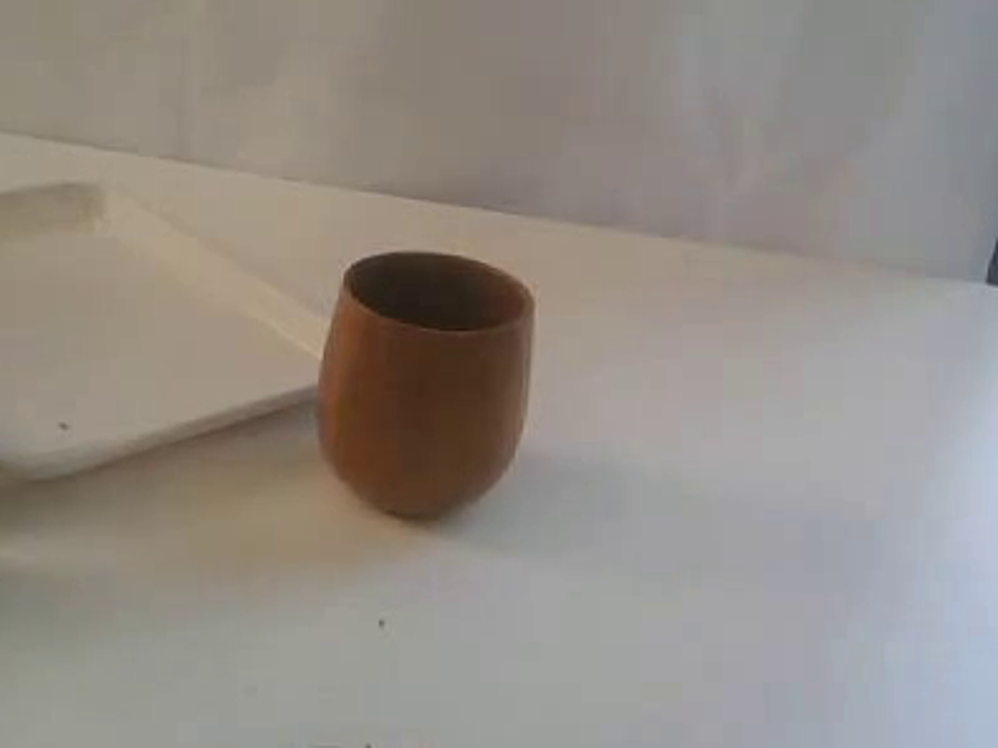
(1) Could you tell me the width of the brown wooden cup? Reply in plain English.
Solution: Roughly 7cm.
